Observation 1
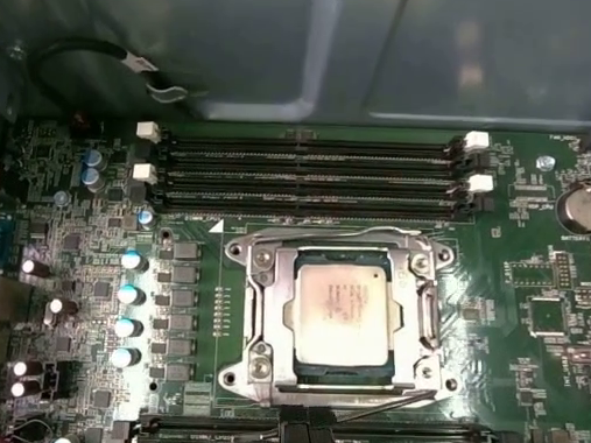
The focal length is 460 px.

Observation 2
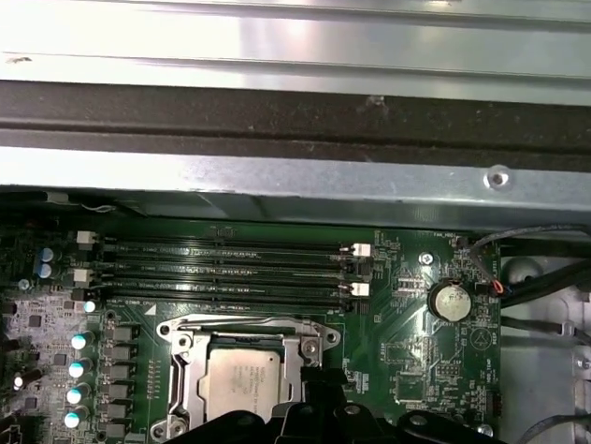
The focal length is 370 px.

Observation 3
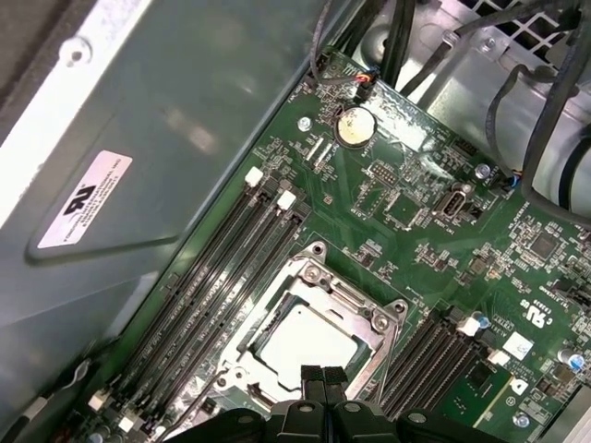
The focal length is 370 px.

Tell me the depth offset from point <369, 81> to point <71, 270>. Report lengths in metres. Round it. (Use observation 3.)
-0.07 meters
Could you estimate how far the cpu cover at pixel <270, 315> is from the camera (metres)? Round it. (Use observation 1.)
0.20 meters
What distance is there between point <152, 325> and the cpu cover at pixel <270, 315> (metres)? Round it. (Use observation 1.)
0.05 meters
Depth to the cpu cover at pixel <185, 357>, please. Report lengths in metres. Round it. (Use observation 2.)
0.20 meters
